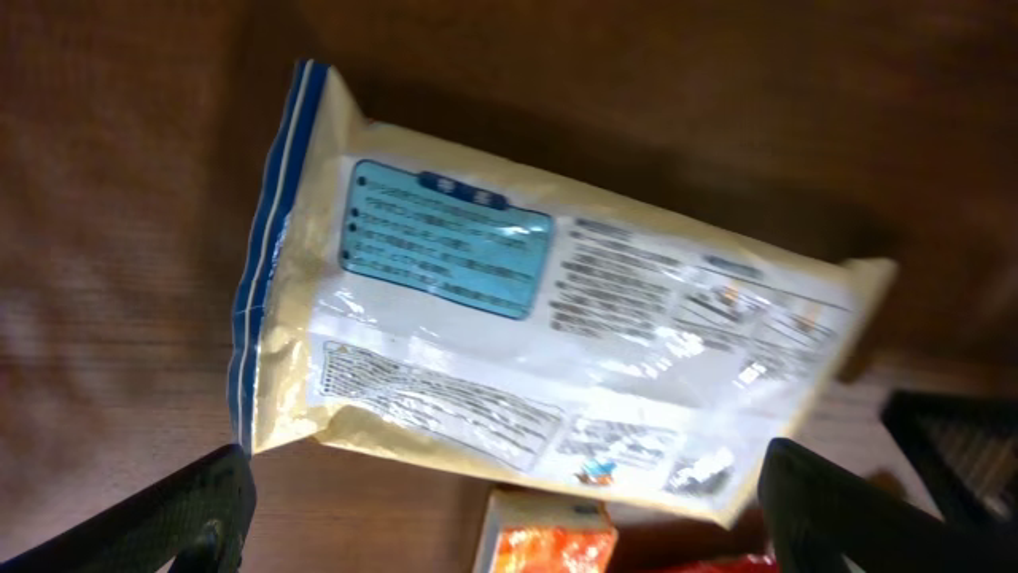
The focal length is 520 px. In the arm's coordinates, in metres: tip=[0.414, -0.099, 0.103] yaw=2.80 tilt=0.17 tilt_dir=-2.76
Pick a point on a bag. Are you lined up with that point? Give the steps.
Bag: at (506, 328)
Where the gripper would land: (479, 320)
Error right in the picture ≈ 0.009 m
Error up in the picture ≈ -0.003 m
Picture right, in the arm's axes = (cos(yaw), sin(yaw)) = (cos(2.80), sin(2.80)) = (-0.942, 0.335)
Picture up, in the arm's axes = (-sin(yaw), cos(yaw)) = (-0.335, -0.942)
Move = error right × picture right + error up × picture up = 0.009 × (-0.942, 0.335) + (-0.003) × (-0.335, -0.942) = (-0.007, 0.006) m
Target = tip + move = (0.414, -0.099) + (-0.007, 0.006) = (0.407, -0.093) m
Length of the move = √((-0.007)² + 0.006²) = 0.009 m
Lined up (within 0.02 m)? 0.009 < 0.02, so yes
